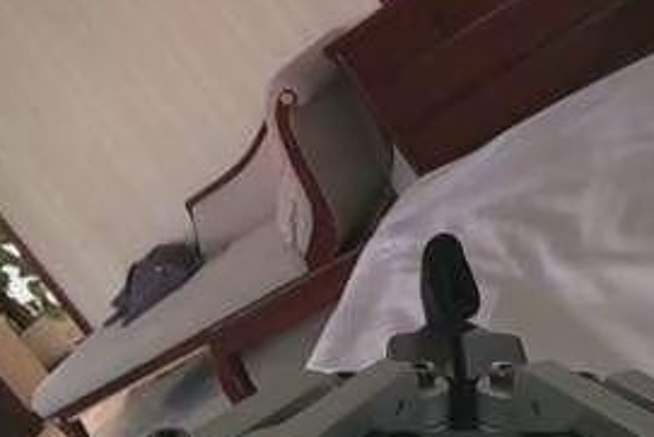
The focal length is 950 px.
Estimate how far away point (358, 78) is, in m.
3.304
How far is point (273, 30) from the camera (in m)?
3.813
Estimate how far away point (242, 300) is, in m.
3.330
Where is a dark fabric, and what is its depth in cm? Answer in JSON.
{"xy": [165, 269], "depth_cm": 398.3}
